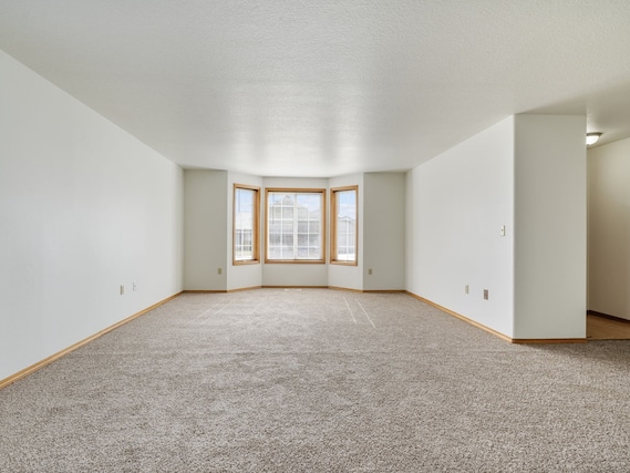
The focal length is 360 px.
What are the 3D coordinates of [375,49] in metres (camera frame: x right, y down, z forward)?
(0.41, -1.27, 2.43)

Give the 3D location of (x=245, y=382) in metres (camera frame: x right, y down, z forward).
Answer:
(-0.51, 1.07, 2.57)

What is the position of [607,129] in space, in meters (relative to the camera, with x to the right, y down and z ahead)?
(3.50, -1.29, 4.41)

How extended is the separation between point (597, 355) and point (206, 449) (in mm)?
3564

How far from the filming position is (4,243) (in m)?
2.43

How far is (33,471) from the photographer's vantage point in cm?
154

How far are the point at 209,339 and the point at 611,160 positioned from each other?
18.9ft

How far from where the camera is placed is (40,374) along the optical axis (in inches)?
103

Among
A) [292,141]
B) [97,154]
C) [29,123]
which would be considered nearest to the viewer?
[29,123]

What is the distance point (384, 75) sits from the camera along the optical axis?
2.83 metres

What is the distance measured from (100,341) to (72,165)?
5.77 ft

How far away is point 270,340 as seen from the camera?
12.0ft

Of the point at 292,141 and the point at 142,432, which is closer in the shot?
the point at 142,432

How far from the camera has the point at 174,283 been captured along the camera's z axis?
6240 mm

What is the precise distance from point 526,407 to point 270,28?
284cm

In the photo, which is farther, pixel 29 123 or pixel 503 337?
pixel 503 337

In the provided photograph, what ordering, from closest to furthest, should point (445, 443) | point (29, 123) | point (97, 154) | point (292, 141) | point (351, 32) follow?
point (445, 443) < point (351, 32) < point (29, 123) < point (97, 154) < point (292, 141)

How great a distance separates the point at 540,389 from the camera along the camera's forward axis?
8.44ft

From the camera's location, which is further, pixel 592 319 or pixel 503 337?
pixel 592 319

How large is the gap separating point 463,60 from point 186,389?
3.05 meters

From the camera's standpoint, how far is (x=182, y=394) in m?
2.34

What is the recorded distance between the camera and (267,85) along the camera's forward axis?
2.98m

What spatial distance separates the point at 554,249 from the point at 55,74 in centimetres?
492
